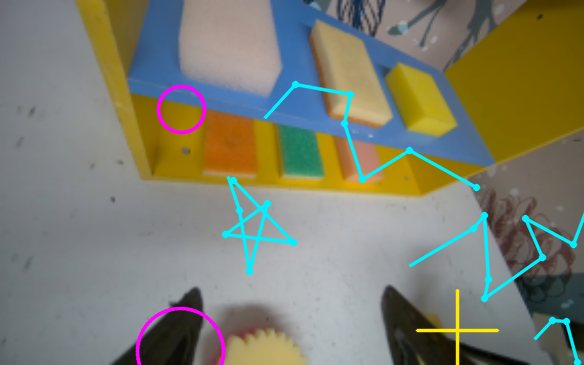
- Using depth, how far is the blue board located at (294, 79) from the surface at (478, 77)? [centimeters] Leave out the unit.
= 37.8
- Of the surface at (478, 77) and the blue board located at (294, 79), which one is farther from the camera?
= surface at (478, 77)
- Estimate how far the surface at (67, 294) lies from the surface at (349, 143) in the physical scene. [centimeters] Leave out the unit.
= 38.4
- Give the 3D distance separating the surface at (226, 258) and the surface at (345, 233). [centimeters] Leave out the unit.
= 18.9
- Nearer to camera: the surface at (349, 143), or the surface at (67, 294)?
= surface at (67, 294)
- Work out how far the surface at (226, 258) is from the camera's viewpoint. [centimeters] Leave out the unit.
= 24.5
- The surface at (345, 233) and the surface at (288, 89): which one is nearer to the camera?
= surface at (288, 89)
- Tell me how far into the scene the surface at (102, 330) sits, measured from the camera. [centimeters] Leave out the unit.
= 18.0
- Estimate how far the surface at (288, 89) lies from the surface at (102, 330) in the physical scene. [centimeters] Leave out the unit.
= 26.1
